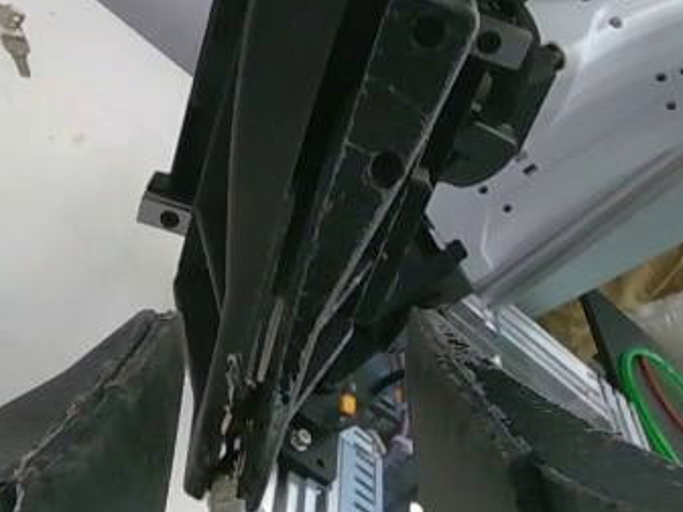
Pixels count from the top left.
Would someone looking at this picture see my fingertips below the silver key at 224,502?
No.
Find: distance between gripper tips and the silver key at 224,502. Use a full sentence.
Right now, the silver key at 224,502 is 2 inches from the gripper tips.
